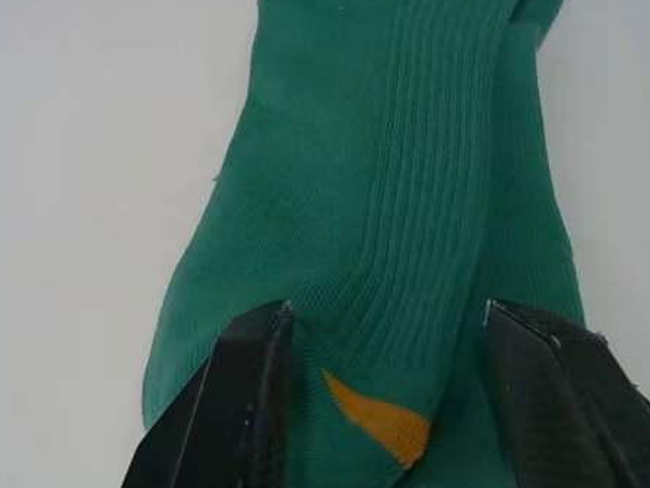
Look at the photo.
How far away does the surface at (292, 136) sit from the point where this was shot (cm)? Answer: ~13.5cm
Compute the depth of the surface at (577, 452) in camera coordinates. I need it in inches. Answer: ~2.5in
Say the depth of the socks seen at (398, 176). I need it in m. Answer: ~0.116m
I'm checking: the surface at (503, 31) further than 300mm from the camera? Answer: nope
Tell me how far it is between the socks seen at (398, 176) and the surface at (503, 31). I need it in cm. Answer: ~5.4cm
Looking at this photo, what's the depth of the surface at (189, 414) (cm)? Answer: ~6.7cm
